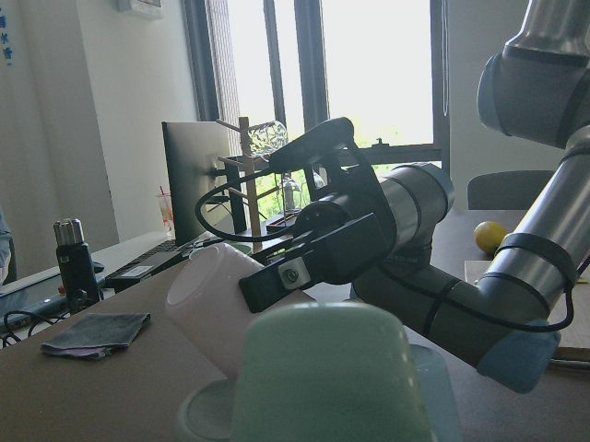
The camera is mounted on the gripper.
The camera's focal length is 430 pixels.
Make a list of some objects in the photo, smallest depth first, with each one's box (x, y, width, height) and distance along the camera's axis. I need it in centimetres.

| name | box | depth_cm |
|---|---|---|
| green cup | [231, 303, 205, 139] | 15.6 |
| gray cloth | [41, 313, 109, 47] | 67.5 |
| yellow lemon | [474, 221, 34, 34] | 92.1 |
| black thermos bottle | [53, 218, 47, 95] | 98.7 |
| computer monitor | [162, 122, 70, 124] | 120.6 |
| gray cloth | [0, 205, 11, 80] | 144.5 |
| gray chair | [467, 170, 87, 40] | 170.7 |

